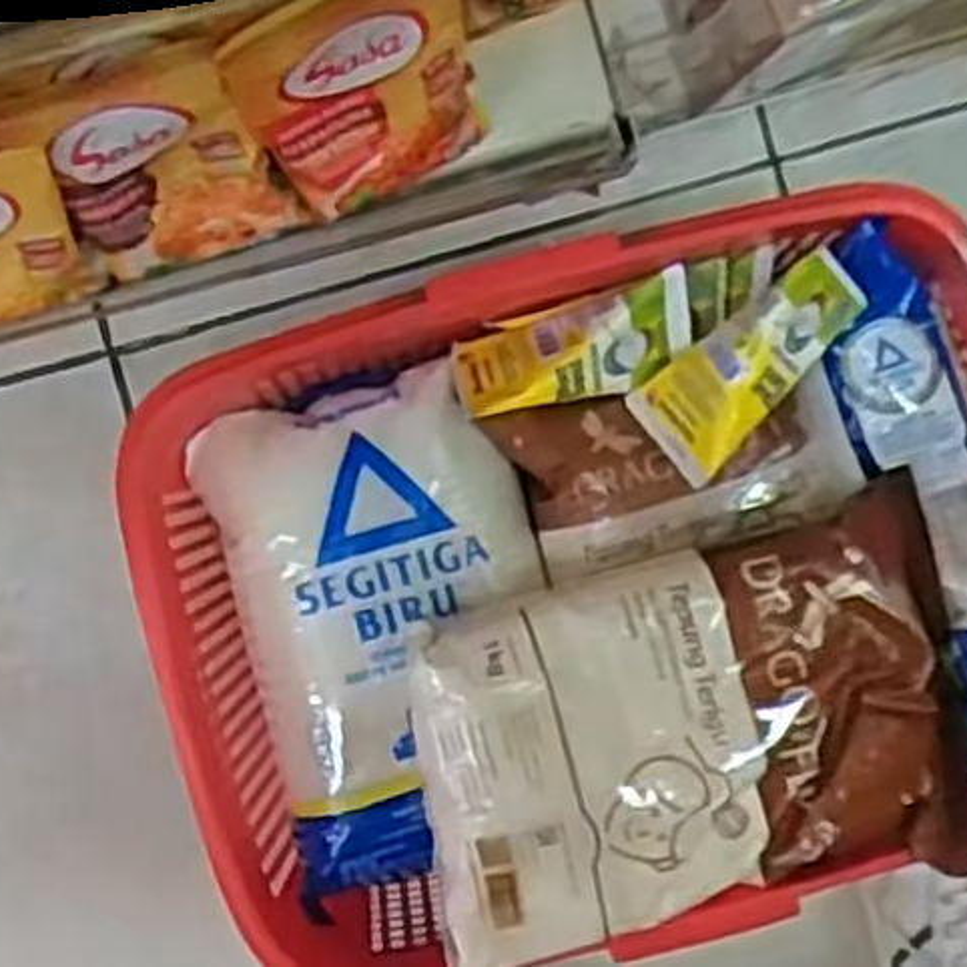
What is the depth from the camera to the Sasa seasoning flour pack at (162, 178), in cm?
57.3
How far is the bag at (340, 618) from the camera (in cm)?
61.1
